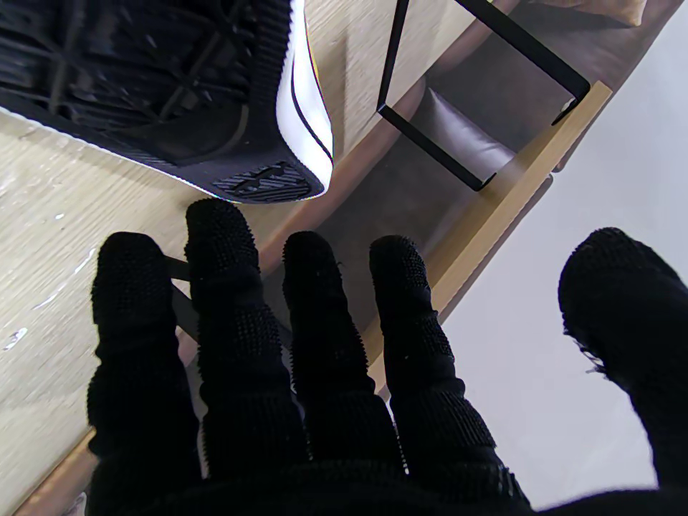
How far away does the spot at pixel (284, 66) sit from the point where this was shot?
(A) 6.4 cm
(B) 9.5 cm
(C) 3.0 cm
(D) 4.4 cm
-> B
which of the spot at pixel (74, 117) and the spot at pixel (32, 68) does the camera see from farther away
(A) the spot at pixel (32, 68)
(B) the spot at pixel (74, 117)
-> B
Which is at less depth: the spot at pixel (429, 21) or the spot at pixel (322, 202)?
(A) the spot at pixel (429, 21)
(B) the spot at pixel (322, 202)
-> A
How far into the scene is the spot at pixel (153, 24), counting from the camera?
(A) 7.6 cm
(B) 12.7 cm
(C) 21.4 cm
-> A
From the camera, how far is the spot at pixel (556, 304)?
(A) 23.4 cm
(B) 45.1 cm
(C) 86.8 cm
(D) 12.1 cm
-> B
